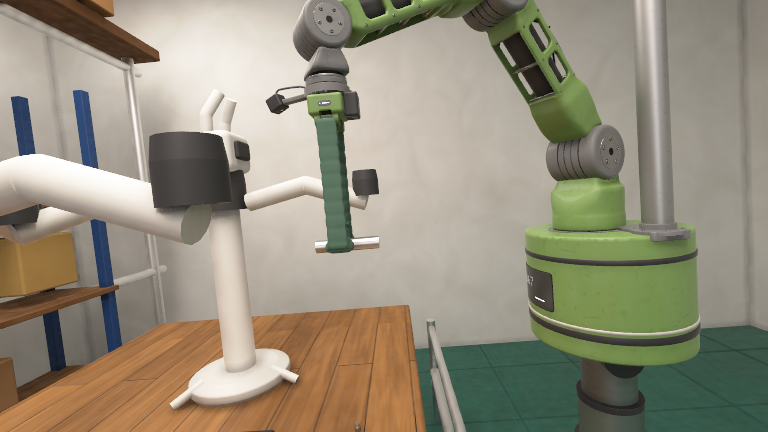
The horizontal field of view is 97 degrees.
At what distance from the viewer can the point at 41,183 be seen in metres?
0.388

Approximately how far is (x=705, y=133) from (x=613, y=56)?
998 millimetres

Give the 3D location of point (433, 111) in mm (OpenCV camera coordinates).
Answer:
(418, -883, 2877)

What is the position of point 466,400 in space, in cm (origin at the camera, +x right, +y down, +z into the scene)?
(53.5, 119.6, 220.6)

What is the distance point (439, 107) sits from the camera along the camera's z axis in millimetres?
2873

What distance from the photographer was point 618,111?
2832mm

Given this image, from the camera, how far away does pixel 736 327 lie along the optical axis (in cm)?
288.2

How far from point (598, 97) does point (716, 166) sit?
114.0 cm

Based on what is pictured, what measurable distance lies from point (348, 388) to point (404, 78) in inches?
98.32

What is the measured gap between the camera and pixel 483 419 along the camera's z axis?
2011mm

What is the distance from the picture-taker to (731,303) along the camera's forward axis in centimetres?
289.8

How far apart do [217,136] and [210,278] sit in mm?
3013

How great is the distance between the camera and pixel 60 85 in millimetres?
2958

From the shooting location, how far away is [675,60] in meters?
2.795

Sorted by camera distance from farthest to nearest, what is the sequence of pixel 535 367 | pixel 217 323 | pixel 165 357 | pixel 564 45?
pixel 564 45 > pixel 535 367 > pixel 217 323 > pixel 165 357

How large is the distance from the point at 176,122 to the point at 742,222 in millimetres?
4881

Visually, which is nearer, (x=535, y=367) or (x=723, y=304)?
(x=535, y=367)

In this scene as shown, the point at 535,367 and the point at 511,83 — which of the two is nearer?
the point at 535,367

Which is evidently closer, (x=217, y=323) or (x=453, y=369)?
(x=217, y=323)

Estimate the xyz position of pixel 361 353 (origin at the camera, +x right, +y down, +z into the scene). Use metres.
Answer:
(-0.085, 0.518, 1.282)

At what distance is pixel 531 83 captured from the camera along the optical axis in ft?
2.434

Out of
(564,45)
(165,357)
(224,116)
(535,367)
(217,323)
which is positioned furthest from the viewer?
(564,45)

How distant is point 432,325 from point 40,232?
5.593 feet
